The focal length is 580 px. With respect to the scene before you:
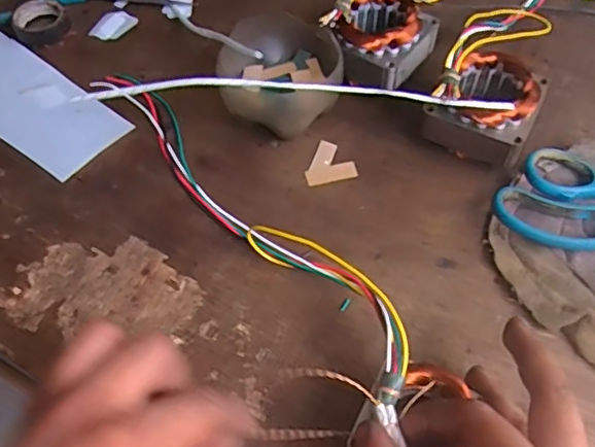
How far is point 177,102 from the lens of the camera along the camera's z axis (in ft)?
1.51

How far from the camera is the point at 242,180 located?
431 mm

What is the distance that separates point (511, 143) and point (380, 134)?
9.7cm

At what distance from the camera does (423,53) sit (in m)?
0.47

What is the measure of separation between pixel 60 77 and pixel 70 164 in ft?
0.34

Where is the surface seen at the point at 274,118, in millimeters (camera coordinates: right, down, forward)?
(-17, -78, 431)

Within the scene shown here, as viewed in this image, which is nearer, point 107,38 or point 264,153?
point 264,153

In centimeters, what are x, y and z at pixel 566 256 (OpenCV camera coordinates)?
(17.8, 2.2, 38.1)

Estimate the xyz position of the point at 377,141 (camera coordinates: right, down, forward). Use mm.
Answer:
(61, -63, 444)

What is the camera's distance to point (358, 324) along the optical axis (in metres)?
0.37

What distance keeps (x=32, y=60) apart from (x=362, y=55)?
0.28 metres

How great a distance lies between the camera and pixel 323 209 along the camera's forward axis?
413 mm

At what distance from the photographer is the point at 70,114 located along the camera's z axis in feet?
1.51

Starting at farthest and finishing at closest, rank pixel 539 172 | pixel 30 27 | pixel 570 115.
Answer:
pixel 30 27 > pixel 570 115 > pixel 539 172

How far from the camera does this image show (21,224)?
407 mm

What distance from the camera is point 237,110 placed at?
0.43 meters

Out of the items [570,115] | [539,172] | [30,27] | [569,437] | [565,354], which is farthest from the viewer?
[30,27]

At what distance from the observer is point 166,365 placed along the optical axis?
25.9cm

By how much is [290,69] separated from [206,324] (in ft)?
0.71

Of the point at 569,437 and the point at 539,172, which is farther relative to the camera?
the point at 539,172

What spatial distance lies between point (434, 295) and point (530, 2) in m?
0.32

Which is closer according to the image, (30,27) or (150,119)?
(150,119)

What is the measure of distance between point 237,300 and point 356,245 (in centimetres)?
8.9
